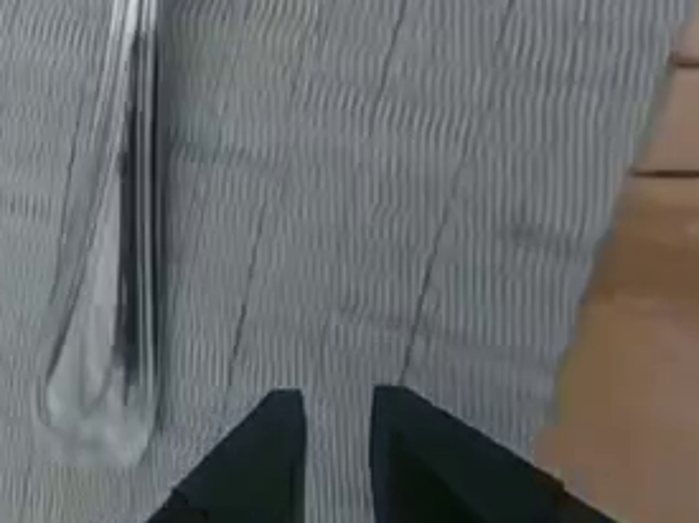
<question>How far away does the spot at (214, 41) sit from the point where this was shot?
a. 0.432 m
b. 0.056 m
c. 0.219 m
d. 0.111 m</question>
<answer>d</answer>
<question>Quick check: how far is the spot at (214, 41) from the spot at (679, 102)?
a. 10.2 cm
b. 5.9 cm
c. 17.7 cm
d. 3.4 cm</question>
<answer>b</answer>
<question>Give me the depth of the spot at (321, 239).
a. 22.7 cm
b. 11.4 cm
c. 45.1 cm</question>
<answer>b</answer>
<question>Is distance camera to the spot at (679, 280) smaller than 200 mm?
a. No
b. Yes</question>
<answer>b</answer>
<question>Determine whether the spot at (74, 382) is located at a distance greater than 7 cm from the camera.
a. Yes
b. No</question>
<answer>a</answer>
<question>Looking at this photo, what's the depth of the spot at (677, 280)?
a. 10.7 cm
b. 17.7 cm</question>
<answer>a</answer>
